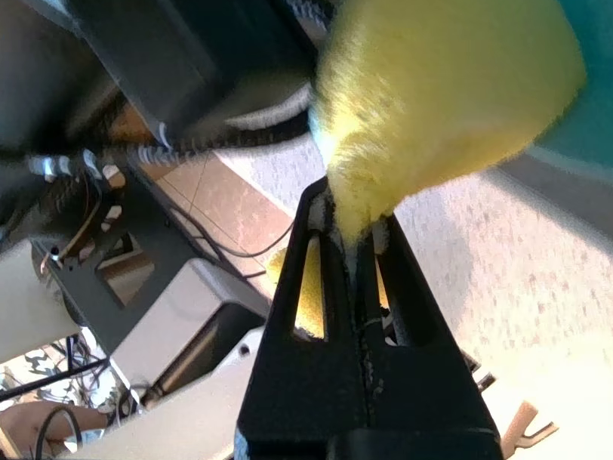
point (201, 341) observed depth	44 centimetres.
point (237, 38) ↔ point (479, 228) distance	23 centimetres.
distance from point (201, 341) to point (229, 112)	38 centimetres.
point (479, 228) camera distance	29 centimetres.
camera range to point (229, 112)	10 centimetres.
